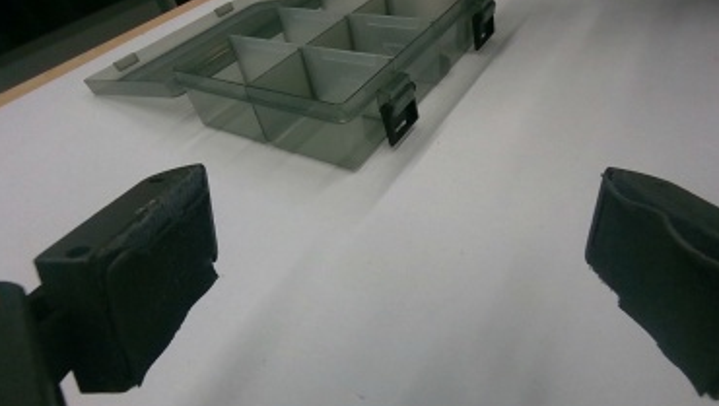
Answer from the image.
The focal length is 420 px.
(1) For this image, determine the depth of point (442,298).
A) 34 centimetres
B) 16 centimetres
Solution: B
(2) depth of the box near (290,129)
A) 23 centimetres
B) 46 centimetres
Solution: A
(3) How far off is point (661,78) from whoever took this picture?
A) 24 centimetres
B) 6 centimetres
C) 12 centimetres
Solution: A
